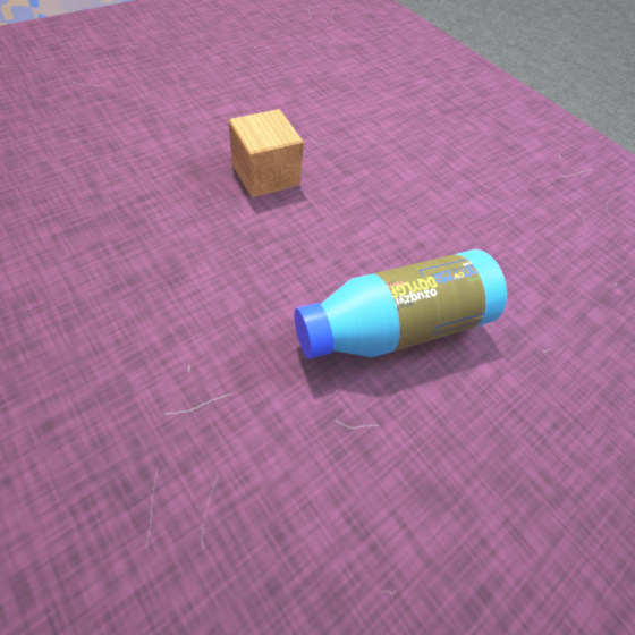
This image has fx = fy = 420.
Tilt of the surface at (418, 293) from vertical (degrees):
76 degrees
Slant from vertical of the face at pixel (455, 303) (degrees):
49 degrees
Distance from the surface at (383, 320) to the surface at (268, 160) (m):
0.16 m
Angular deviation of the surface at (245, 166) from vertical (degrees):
0 degrees
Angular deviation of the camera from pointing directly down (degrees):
32 degrees
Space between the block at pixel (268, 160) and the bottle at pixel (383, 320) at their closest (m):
0.12 m
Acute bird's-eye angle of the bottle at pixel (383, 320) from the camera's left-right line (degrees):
20 degrees
